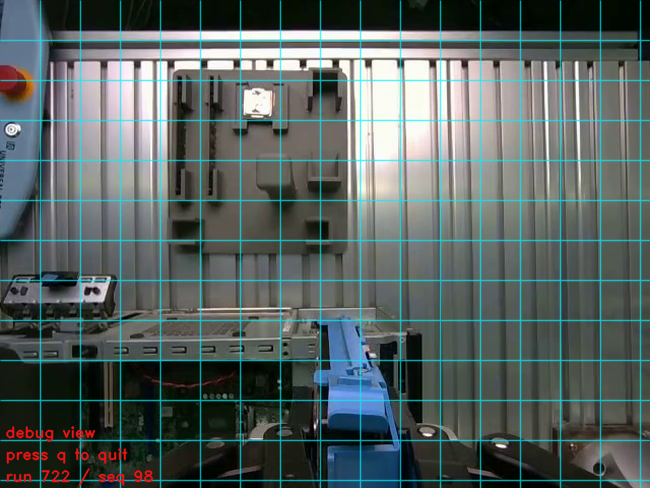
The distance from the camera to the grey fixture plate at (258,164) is thirty-four centimetres.
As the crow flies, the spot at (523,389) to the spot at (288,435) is forty-seven centimetres.
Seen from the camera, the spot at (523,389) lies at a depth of forty-nine centimetres.
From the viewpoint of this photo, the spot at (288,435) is eleven centimetres away.
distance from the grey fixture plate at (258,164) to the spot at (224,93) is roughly eighteen centimetres
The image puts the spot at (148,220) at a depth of forty-eight centimetres.
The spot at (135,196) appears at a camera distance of forty-eight centimetres.
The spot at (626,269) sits fifty centimetres from the camera.
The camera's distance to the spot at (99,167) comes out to forty-eight centimetres.
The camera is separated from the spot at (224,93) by forty-seven centimetres.
